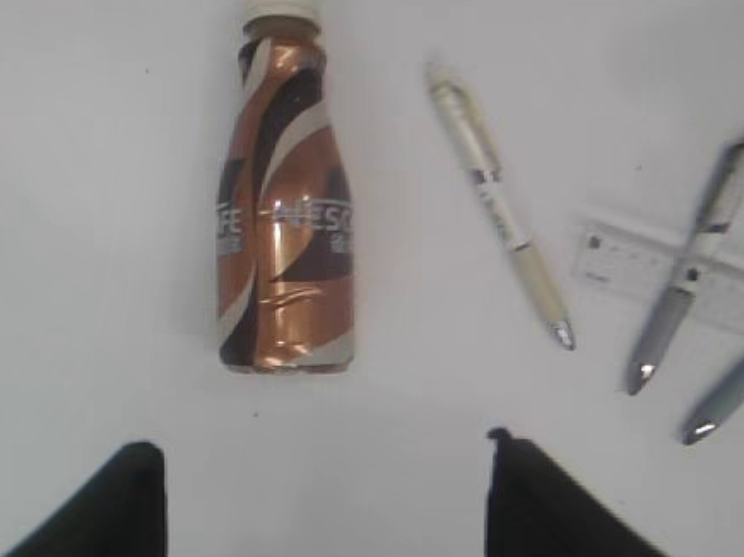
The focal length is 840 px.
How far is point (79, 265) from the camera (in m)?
0.372
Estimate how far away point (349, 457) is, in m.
0.388
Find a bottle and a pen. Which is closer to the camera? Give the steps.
Bottle: pixel (284, 195), depth ~ 32.9 cm
Pen: pixel (459, 111), depth ~ 38.5 cm
Depths: 32.9 < 38.5
Answer: bottle
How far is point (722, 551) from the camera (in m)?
0.412
